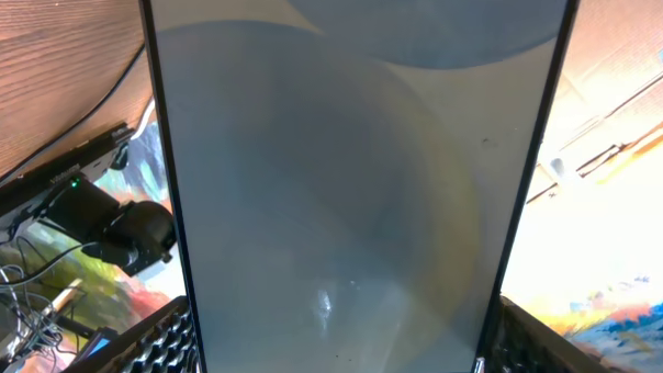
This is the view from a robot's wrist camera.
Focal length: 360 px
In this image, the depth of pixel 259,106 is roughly 71mm.
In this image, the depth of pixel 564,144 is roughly 869mm.
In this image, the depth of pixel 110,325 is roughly 1488mm.
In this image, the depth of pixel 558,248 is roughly 990mm.
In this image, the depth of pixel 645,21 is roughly 730mm.
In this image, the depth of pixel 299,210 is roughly 79mm.
